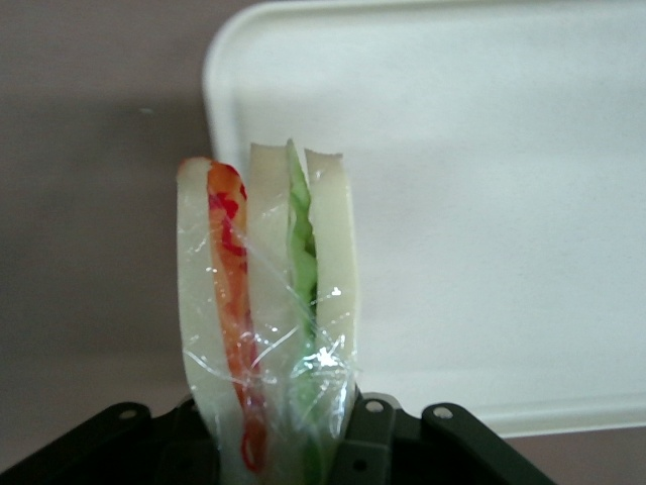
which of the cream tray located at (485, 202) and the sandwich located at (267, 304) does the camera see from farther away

The cream tray is further.

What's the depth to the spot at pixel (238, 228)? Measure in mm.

The depth is 108 mm.

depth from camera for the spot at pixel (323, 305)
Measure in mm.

107 mm from the camera.

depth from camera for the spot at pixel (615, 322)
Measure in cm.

Close to 25.2 cm.

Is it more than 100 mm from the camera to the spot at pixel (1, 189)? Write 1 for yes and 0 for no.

1

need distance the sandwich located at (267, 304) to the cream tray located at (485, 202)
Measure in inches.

approx 6.1 in

